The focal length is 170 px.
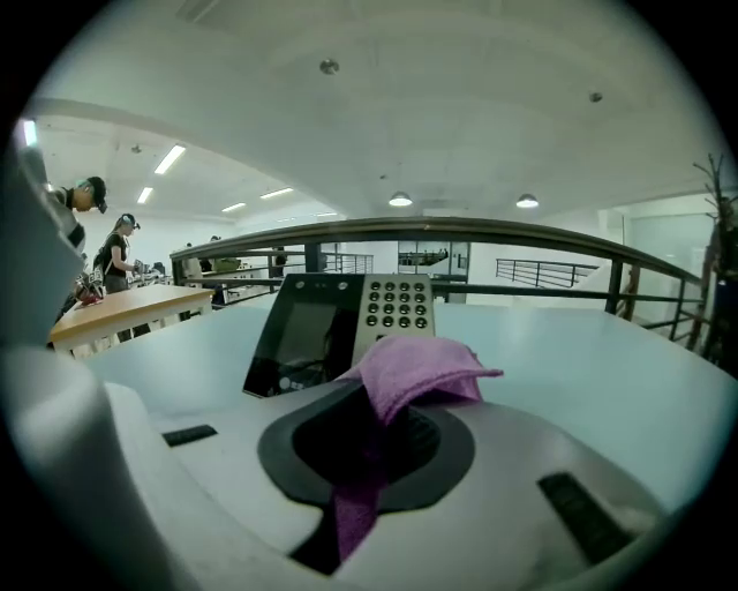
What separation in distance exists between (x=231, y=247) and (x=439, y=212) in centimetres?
693.0

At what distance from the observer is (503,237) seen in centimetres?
50.4

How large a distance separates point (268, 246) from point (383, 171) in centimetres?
467.4

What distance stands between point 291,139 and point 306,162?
0.60m

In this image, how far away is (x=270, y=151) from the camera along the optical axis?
80.71 inches

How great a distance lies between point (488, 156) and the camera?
307.2 centimetres

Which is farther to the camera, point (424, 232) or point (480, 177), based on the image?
point (480, 177)

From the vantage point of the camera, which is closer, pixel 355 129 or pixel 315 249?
pixel 315 249

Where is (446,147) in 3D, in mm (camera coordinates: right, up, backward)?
(1814, 3333, -3129)

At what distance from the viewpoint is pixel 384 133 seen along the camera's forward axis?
2893mm

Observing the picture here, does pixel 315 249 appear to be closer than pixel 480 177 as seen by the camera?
Yes

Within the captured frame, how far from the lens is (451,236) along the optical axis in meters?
0.55

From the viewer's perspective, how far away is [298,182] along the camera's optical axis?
9.684 ft

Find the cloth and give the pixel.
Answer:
(418, 364)

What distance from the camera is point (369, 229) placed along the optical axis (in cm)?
60.1

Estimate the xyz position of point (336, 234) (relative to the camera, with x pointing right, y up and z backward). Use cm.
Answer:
(-12.1, 21.6, -63.6)

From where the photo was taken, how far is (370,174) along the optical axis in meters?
4.28

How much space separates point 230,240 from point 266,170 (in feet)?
7.69

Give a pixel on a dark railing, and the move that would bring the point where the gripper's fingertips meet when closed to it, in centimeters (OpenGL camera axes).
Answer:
(461,230), offset (32.3, 26.1, -42.2)
